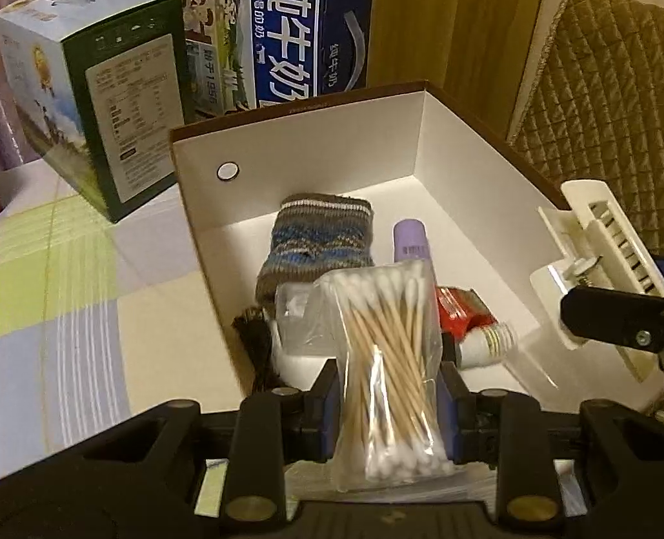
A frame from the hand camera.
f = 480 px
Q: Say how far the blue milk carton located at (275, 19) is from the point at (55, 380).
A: 38.8 centimetres.
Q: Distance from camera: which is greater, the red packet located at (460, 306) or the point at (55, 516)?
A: The red packet located at (460, 306).
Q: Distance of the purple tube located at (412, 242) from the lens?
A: 40.4 centimetres.
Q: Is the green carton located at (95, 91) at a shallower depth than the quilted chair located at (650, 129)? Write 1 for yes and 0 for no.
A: 1
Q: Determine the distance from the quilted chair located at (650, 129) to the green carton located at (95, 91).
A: 69.5 centimetres.
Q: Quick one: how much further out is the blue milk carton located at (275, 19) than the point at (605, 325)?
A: 28.8 centimetres.
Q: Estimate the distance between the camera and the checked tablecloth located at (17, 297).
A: 39.4 centimetres.
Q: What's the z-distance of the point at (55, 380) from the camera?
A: 34.0 centimetres.
